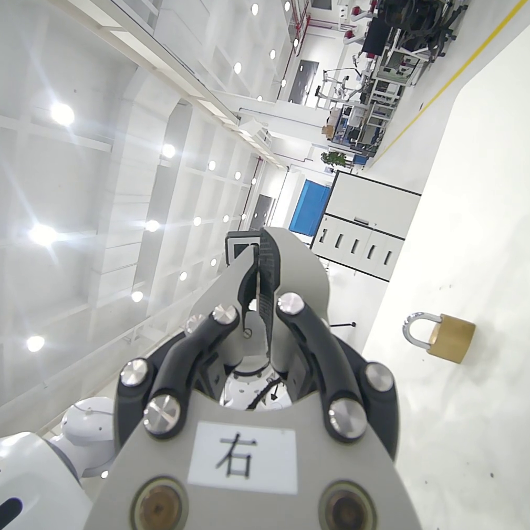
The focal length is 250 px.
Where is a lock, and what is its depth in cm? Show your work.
Pixel: (442, 335)
Opposite edges: (430, 354), (443, 314)
Size in the image = √((443 − 430)² + (354 − 314)²) = 42 px
True size ≈ 4.3 cm
Depth = focal length × true size ÷ size in the image = 250 × 4.3 ÷ 42 = 25.6 cm
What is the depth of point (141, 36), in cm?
252.5
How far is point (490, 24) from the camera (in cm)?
195.9
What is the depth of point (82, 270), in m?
3.316
